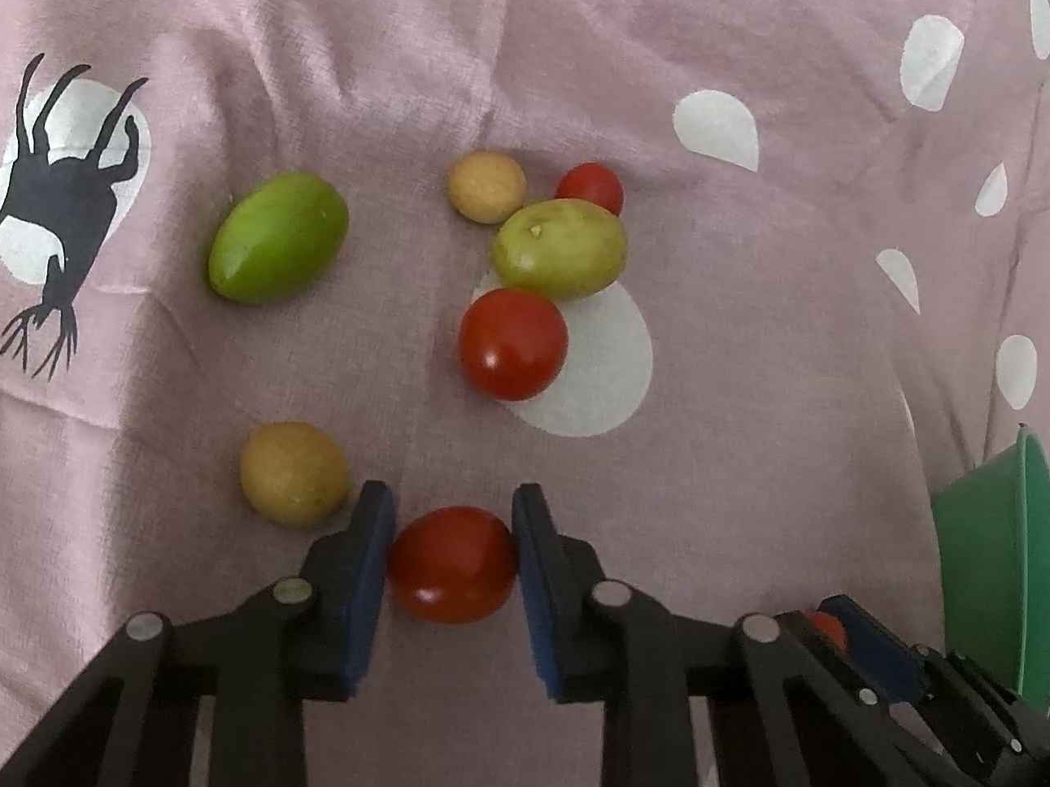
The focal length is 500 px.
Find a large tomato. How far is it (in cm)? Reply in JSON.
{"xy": [512, 344], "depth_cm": 13.0}
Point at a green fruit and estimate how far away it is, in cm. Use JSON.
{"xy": [279, 238], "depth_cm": 12.1}
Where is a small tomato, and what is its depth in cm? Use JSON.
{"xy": [590, 188], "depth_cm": 16.8}
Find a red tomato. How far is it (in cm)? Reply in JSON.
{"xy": [451, 566], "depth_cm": 10.2}
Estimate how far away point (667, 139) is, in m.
0.195
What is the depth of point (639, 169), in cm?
18.0
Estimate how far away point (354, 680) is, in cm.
6.6
